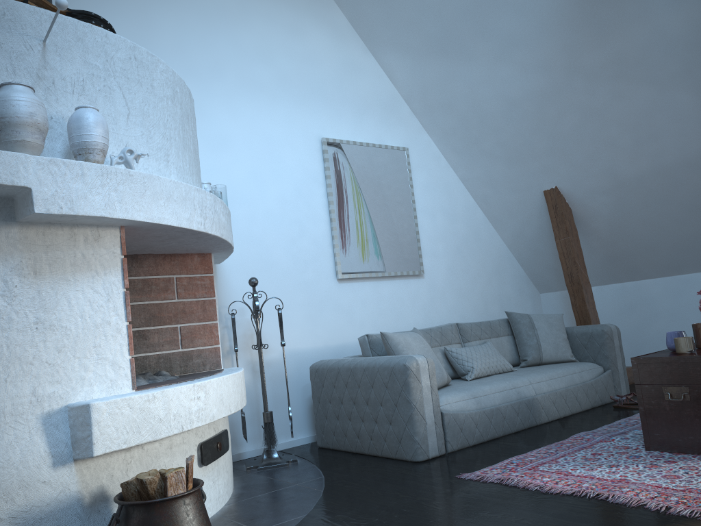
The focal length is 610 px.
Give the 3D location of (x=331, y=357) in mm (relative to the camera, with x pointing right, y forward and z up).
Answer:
(-149, 4810, -751)

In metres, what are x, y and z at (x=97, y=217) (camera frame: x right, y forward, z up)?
(-1.01, 2.43, 0.18)

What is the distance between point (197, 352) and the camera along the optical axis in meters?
3.57

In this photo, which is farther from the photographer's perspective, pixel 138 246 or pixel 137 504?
pixel 138 246

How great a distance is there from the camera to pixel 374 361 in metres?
3.84

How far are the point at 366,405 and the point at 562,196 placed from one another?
9.43 ft

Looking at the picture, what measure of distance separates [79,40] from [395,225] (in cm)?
322

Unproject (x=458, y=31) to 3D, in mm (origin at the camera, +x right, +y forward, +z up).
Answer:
(879, 4950, 1890)

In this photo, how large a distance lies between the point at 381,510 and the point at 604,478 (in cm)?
104

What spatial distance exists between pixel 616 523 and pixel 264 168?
3.42 metres

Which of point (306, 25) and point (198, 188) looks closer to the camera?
point (198, 188)

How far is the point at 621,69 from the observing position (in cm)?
444

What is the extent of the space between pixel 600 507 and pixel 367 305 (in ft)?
9.49

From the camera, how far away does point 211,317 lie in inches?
144

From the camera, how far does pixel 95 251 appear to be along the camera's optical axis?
2.54 metres

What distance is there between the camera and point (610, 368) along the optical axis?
192 inches

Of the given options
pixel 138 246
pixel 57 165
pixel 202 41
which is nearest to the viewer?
pixel 57 165

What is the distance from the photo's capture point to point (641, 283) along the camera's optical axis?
5688 millimetres

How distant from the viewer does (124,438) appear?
2.37 m

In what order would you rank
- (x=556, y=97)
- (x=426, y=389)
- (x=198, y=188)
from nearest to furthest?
1. (x=198, y=188)
2. (x=426, y=389)
3. (x=556, y=97)

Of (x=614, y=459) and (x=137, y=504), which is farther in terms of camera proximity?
(x=614, y=459)

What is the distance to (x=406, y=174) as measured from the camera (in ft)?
18.3

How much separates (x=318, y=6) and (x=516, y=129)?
203 centimetres
